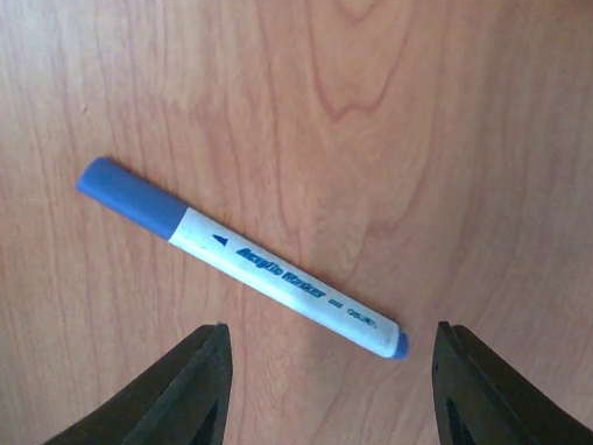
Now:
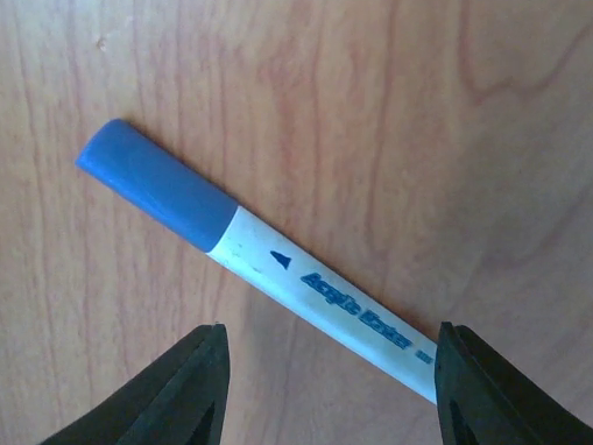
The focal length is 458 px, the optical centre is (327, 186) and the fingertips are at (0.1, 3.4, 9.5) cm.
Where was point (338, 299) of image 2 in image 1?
[265, 265]
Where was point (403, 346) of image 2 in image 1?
[317, 295]
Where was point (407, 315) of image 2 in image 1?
[323, 276]
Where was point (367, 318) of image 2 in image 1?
[288, 277]
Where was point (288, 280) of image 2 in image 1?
[226, 253]
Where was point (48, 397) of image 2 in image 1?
[64, 377]
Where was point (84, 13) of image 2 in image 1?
[73, 93]
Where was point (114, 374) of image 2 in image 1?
[113, 350]
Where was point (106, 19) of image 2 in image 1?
[88, 95]
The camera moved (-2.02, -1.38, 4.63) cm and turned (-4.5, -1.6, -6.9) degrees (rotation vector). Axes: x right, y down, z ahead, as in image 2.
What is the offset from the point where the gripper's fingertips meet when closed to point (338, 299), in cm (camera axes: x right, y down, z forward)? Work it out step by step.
Match in image 1: (265, 265)
Lens distortion: small
With the camera's turn undone = (265, 265) rotated by (4.5, 1.6, 6.9) degrees = (272, 221)
Parallax in y = 221 - 299 = -78 px
Pixels from centre = 221 - 186 = 35 px
Depth = (focal length * move down - pixels from centre * move ahead) / parallax = (458 * (-1.38) - 35 * 4.63) / (-78) = (-632.04 - 162.05) / (-78) = -794.09 / (-78) = 10.2 cm
Right of the camera = (x - centre x) * depth / focal length = (338 - 327) * 10.2 / 458 = 0.2 cm
Down from the camera = (y - centre y) * depth / focal length = (299 - 186) * 10.2 / 458 = 2.5 cm
Offset = (right, down, depth) - fingertips = (0.2, 2.5, 10.2) - (0.1, 3.4, 9.5) = (0.1, -0.9, 0.7) cm
Would the fingertips close on that exact spot? maybe
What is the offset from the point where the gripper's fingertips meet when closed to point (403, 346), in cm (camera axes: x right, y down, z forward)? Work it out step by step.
Match in image 1: (317, 295)
Lens distortion: small
With the camera's turn undone = (317, 295) rotated by (4.5, 1.6, 6.9) degrees = (319, 256)
Parallax in y = 256 - 346 = -90 px
Pixels from centre = 256 - 186 = 70 px
Depth = (focal length * move down - pixels from centre * move ahead) / parallax = (458 * (-1.38) - 70 * 4.63) / (-90) = (-632.04 - 324.1) / (-90) = -956.14 / (-90) = 10.6 cm
Right of the camera = (x - centre x) * depth / focal length = (403 - 327) * 10.6 / 458 = 1.8 cm
Down from the camera = (y - centre y) * depth / focal length = (346 - 186) * 10.6 / 458 = 3.7 cm
Offset = (right, down, depth) - fingertips = (1.8, 3.7, 10.6) - (0.1, 3.4, 9.5) = (1.7, 0.3, 1.1) cm
Would the fingertips close on that exact spot? maybe
